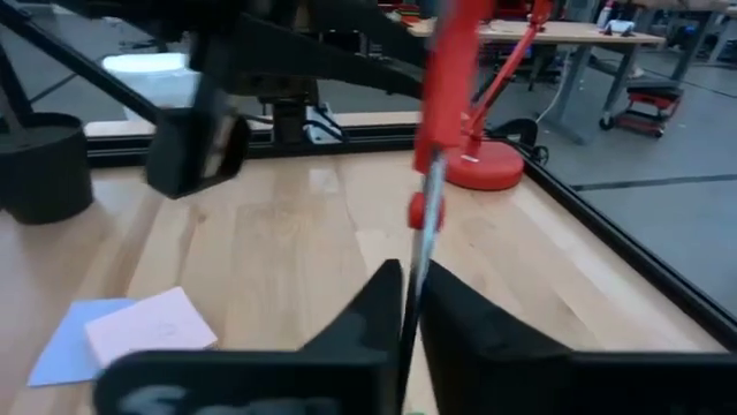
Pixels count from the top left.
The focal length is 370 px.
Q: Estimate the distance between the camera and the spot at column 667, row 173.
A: About 2.521 meters.
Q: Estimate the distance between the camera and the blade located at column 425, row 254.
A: About 0.094 meters.
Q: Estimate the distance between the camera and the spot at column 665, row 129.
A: About 3.190 meters.
